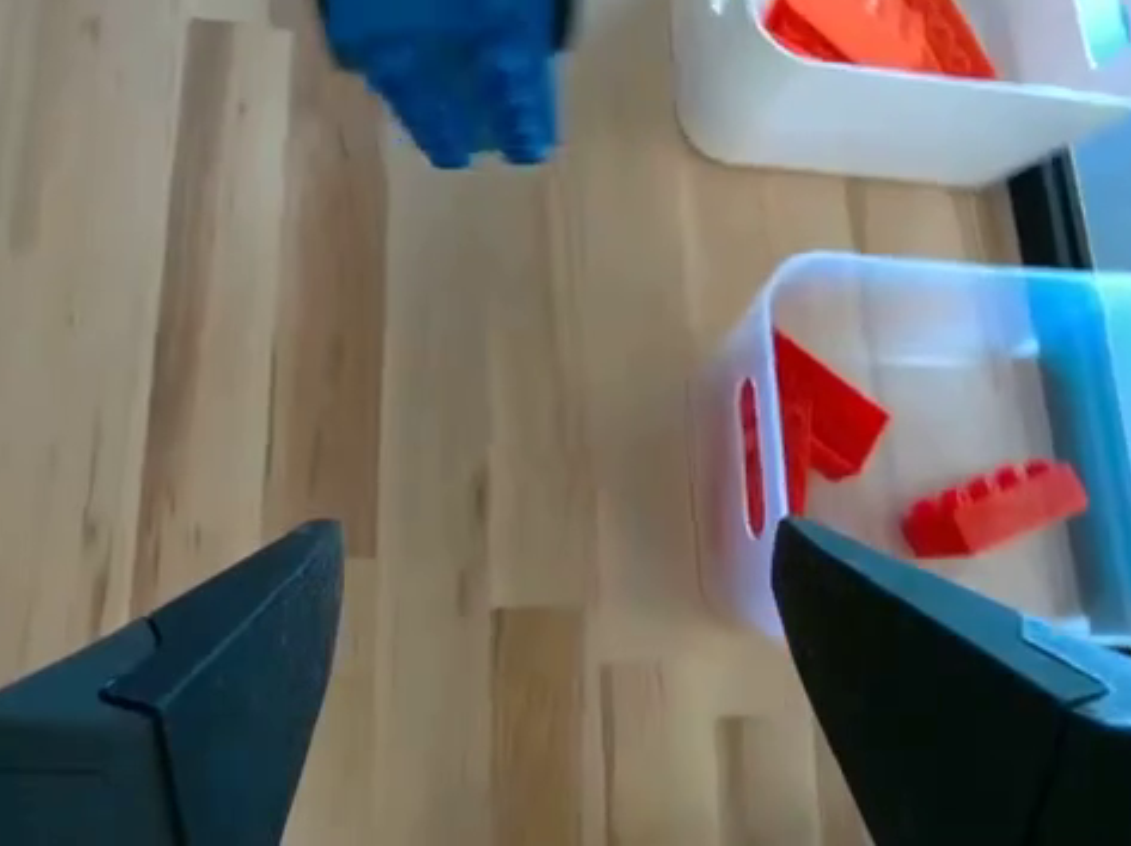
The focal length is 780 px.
Which half of the picture (right or left) would you mask so that the bin at (783, 108) disappears?
[A] left
[B] right
[B] right
Which thirds line could the bin at (783, 108) reach without crossing the centre of the frame: left or right?
[A] left
[B] right
[B] right
